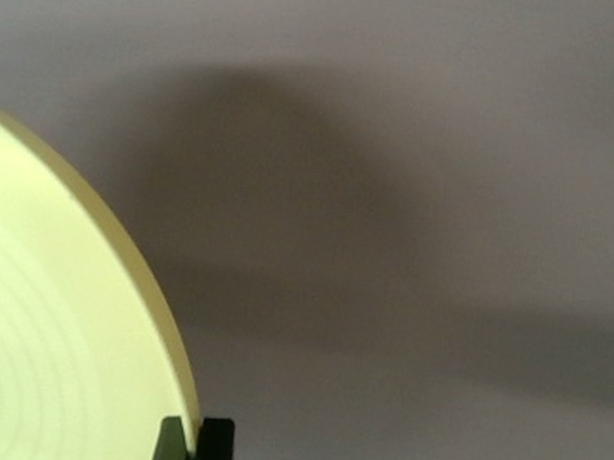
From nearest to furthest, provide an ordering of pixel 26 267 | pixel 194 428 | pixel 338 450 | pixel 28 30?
pixel 194 428 < pixel 26 267 < pixel 28 30 < pixel 338 450

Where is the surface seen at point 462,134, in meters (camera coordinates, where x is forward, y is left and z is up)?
(0.215, -0.048, 0.030)

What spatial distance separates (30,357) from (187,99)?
0.358ft

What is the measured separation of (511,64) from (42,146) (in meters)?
0.136

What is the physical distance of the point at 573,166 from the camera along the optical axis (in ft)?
0.682

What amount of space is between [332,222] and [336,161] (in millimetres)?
23

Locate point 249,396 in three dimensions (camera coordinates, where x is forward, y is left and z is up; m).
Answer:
(0.285, 0.025, -0.071)

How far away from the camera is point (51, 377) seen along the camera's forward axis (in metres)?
0.182

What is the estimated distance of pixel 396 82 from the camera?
0.708 ft

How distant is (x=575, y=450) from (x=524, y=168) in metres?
0.104

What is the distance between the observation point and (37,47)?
25.7 cm

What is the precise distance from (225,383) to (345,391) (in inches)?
2.12

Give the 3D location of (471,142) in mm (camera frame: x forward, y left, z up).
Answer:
(215, -51, 28)

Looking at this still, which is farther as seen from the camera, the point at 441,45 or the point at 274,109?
the point at 274,109

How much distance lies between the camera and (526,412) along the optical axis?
0.798ft

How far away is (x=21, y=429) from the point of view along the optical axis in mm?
191

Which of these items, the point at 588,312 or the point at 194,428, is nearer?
the point at 194,428

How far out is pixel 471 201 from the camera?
22.2 cm

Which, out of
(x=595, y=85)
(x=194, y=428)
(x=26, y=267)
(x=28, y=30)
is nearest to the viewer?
(x=194, y=428)

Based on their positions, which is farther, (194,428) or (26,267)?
(26,267)

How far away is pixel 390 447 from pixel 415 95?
139mm

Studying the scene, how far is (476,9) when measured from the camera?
0.200m

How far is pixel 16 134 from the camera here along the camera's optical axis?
0.141 meters
